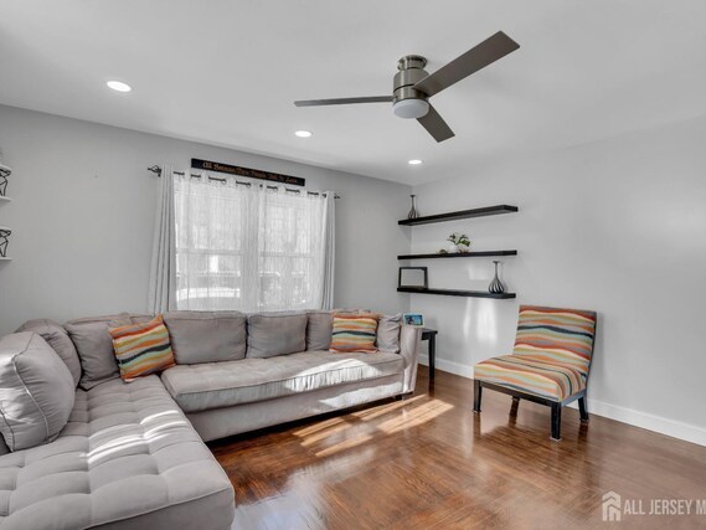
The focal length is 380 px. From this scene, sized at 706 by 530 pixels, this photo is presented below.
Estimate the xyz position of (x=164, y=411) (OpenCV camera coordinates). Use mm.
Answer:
(-1050, 813, 2057)

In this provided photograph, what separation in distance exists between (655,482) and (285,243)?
3.47 m

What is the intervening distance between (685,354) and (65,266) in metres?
4.98

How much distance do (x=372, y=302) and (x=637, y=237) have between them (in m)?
2.80

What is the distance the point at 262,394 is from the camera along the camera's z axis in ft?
8.93

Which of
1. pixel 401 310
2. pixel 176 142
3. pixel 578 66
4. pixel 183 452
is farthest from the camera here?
pixel 401 310

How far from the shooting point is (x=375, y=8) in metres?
1.75

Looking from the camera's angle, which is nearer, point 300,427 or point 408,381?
point 300,427

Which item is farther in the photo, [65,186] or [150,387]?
[65,186]

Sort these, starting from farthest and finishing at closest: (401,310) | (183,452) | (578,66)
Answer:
(401,310) > (578,66) > (183,452)

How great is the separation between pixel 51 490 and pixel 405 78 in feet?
7.94

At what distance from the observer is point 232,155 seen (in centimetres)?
382

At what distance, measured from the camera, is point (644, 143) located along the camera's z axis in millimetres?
3283

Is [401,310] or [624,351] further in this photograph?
[401,310]

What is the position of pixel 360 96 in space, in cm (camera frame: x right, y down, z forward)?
(5, -119, 268)

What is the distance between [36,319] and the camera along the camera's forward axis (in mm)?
2803

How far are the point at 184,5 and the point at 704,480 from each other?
3.96 m

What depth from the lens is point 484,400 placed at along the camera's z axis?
376cm

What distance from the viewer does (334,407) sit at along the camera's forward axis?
3.16 meters

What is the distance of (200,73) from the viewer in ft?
7.68

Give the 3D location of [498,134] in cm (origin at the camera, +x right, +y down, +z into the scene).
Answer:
(127, -115, 340)

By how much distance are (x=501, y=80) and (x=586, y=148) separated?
1723 mm

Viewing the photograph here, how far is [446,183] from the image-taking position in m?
4.94
